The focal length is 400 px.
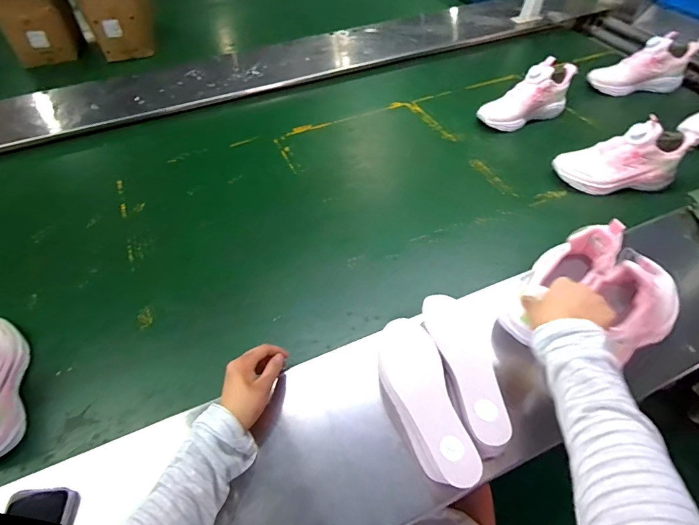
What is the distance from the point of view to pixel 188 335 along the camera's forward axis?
2.046 feet

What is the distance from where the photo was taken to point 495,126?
97.2cm

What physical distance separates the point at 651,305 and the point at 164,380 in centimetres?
67.1

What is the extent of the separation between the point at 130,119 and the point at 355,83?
611 mm

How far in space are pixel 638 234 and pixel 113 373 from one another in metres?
0.987

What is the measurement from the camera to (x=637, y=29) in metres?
1.334

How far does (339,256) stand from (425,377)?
11.17 inches

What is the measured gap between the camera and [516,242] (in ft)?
2.529

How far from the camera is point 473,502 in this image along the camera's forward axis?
0.654 metres

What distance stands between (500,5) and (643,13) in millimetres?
459

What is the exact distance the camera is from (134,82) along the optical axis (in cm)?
102.8

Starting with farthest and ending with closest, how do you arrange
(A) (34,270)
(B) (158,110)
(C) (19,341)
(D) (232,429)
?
1. (B) (158,110)
2. (A) (34,270)
3. (C) (19,341)
4. (D) (232,429)

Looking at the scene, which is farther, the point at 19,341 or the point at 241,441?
the point at 19,341

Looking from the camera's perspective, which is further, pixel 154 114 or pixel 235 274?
pixel 154 114

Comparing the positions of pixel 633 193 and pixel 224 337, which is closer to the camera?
pixel 224 337

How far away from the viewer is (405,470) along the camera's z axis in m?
0.494

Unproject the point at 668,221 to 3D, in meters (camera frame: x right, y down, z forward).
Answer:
(0.607, -0.077, 0.790)

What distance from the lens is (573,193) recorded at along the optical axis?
2.814 feet

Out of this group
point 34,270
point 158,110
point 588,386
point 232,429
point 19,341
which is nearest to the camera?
point 588,386

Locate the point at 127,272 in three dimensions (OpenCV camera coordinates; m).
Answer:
(-0.401, 0.017, 0.695)

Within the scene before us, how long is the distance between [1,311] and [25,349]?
0.340 feet

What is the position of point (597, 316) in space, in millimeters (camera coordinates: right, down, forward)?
(278, 61, 462)

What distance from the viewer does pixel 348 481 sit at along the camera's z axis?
19.02 inches
